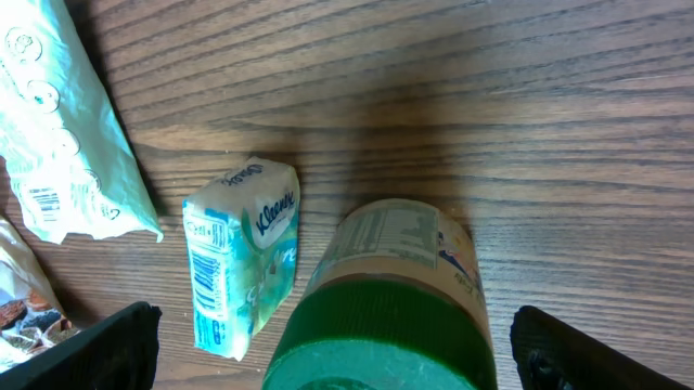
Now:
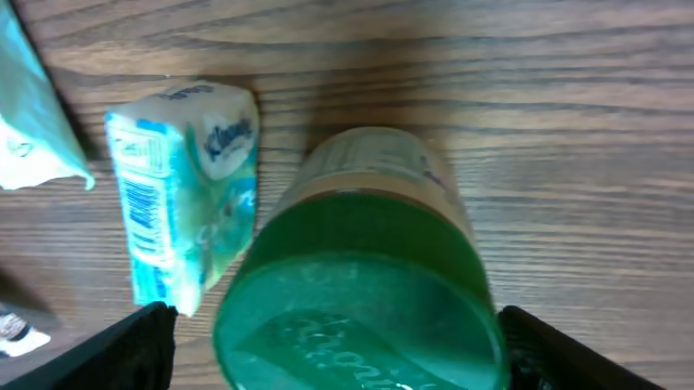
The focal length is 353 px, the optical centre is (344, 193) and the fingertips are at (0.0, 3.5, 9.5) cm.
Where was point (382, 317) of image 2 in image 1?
[396, 387]
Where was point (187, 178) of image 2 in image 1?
[241, 252]
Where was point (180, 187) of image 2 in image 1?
[236, 260]
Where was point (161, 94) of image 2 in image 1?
[222, 179]
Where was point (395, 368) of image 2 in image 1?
out of view
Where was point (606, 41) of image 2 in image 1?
[611, 128]
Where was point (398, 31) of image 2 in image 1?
[418, 119]
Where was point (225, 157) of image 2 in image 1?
[271, 229]
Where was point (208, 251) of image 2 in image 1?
[256, 306]
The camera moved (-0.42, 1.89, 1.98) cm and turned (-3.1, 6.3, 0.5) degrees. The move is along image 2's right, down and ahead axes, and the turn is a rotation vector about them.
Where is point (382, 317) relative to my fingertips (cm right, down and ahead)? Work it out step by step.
In image 1: (396, 387)
Lens distortion: small
With the camera's turn undone = (396, 387) rotated by (3.1, -6.3, -0.5) degrees = (357, 361)
Parallax in y = 361 - 317 = 44 px
Pixels from centre = 361 - 193 = 168 px
Depth = (focal length · move down - pixels from centre · move ahead) / parallax = (353 · 1.89 - 168 · 1.98) / 44 = (667.17 - 332.64) / 44 = 334.53 / 44 = 7.6 cm
Right of the camera = (x - centre x) · depth / focal length = (382 - 344) · 7.6 / 353 = 0.8 cm
Down from the camera = (y - centre y) · depth / focal length = (317 - 193) · 7.6 / 353 = 2.7 cm
From the fingertips = (right, down, depth) - fingertips = (0.8, 2.7, 7.6) - (0.0, 3.5, 9.5) = (0.8, -0.8, -1.9) cm
Would closing now pinch that exact spot? maybe
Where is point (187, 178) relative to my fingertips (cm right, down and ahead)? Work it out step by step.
In image 1: (241, 252)
Lens distortion: small
With the camera's turn undone = (241, 252) rotated by (3.1, -6.3, -0.5) degrees = (199, 236)
Parallax in y = 236 - 178 = 58 px
Pixels from centre = 236 - 193 = 43 px
Depth = (focal length · move down - pixels from centre · move ahead) / parallax = (353 · 1.89 - 43 · 1.98) / 58 = (667.17 - 85.14) / 58 = 582.03 / 58 = 10.0 cm
Right of the camera = (x - centre x) · depth / focal length = (187 - 344) · 10.0 / 353 = -4.4 cm
Down from the camera = (y - centre y) · depth / focal length = (178 - 193) · 10.0 / 353 = -0.4 cm
From the fingertips = (right, down, depth) - fingertips = (-4.4, -0.4, 10.0) - (0.0, 3.5, 9.5) = (-4.4, -3.9, 0.5) cm
Would closing now pinch that exact spot? no
